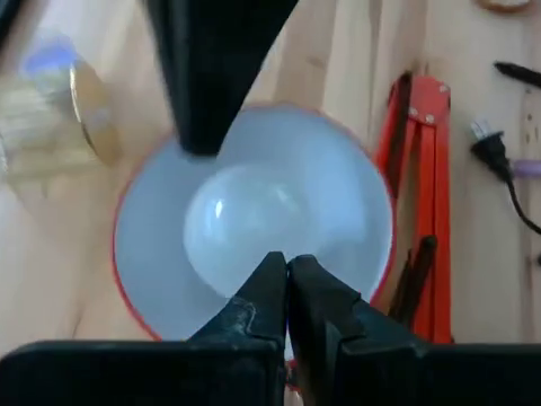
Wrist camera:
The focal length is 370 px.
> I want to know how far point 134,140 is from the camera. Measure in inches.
12.3 inches
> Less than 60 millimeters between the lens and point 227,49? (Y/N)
N
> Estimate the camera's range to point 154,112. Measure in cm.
32.2 centimeters
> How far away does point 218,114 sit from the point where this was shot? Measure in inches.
4.9 inches
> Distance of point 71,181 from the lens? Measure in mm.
301 millimeters
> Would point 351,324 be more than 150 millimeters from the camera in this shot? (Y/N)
N
